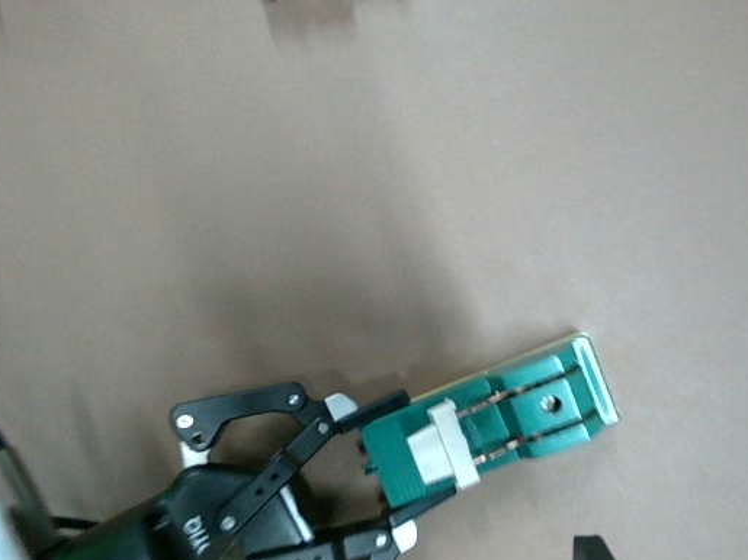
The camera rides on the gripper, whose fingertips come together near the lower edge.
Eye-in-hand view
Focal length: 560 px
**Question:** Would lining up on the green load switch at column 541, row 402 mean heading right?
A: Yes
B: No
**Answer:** A

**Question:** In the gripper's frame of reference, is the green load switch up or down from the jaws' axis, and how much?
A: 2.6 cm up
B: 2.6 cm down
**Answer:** A

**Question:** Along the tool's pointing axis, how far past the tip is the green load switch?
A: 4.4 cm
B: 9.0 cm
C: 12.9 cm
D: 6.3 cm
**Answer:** B

